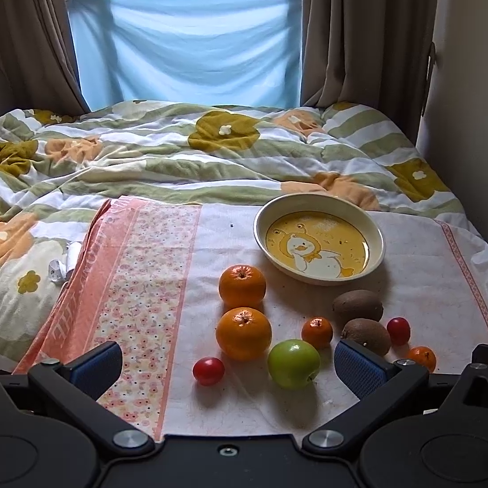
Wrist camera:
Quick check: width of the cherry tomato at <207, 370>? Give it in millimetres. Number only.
34
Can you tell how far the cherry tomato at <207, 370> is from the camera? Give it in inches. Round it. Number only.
13
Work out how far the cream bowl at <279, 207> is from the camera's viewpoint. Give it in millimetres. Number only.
534
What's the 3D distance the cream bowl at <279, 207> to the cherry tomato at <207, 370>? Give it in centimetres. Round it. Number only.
30
